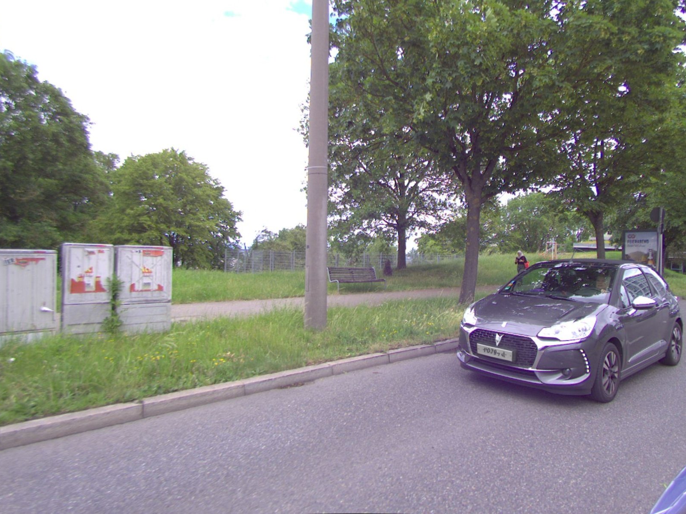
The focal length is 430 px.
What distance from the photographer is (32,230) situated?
24557 mm

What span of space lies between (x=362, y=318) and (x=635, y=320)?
14.6ft

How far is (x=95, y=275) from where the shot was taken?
20.8 feet

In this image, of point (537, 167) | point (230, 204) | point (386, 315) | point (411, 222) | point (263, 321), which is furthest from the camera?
point (230, 204)

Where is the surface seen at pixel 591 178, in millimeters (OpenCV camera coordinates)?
(9790, -2972, 16374)

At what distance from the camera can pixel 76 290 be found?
6201mm

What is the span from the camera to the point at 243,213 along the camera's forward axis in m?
51.4

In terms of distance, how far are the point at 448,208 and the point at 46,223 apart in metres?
21.6

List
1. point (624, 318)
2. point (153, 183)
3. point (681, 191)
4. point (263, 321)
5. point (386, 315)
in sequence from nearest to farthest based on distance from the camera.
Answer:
point (624, 318)
point (263, 321)
point (386, 315)
point (681, 191)
point (153, 183)

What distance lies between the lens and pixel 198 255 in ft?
141

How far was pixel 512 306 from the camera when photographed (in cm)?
498

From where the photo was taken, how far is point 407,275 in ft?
62.5

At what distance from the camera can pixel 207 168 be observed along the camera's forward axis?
4718 centimetres

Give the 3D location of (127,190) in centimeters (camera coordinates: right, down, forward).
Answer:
(-1980, -591, 3989)

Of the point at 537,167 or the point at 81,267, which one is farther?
the point at 537,167

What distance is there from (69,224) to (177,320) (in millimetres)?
27793

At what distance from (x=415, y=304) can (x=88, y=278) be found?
6670mm

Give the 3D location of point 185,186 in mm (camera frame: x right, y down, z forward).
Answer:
(-17207, -7542, 47481)

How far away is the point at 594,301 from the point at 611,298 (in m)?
0.31

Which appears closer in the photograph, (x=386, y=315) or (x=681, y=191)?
(x=386, y=315)

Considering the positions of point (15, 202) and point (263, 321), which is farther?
point (15, 202)

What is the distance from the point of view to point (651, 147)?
1355 cm

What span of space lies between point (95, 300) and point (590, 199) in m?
13.7
